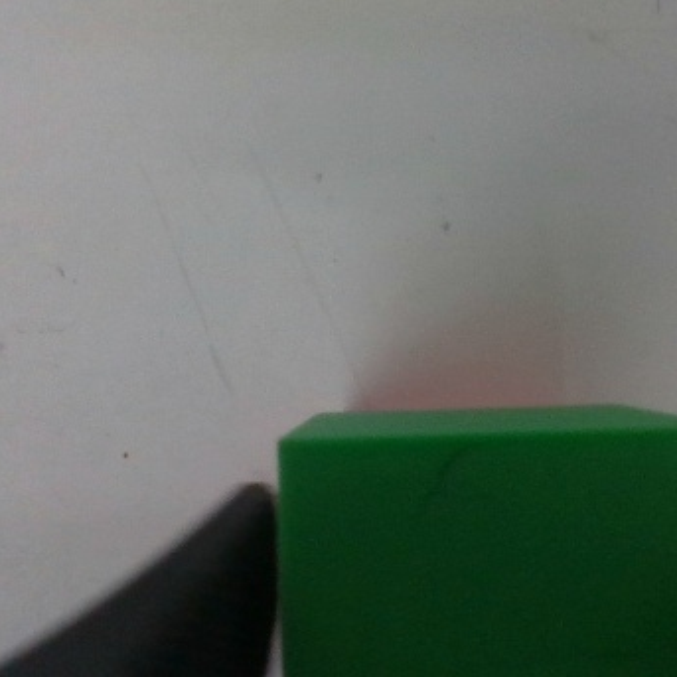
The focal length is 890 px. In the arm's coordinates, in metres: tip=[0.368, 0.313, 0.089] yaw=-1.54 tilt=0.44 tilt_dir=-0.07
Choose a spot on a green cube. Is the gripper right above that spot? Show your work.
Green cube: at (504, 541)
Where the gripper would land: (490, 557)
Gap right in the image ≈ 0.000 m
Gap up in the image ≈ 0.004 m
Image right, in the arm's axes = (cos(yaw), sin(yaw)) = (cos(-1.54), sin(-1.54)) = (0.031, -1.000)
Image up, in the arm's axes = (-sin(yaw), cos(yaw)) = (1.000, 0.031)
Move = gap right × image right + gap up × image up = 0.000 × (0.031, -1.000) + 0.004 × (1.000, 0.031) = (0.004, 0.000) m
Goal = tip + move = (0.368, 0.313) + (0.004, 0.000) = (0.372, 0.313) m
Distance to move = √(0.004² + 0.000²) = 0.004 m
Lined up (within 0.02 m)? 0.004 < 0.02, so yes
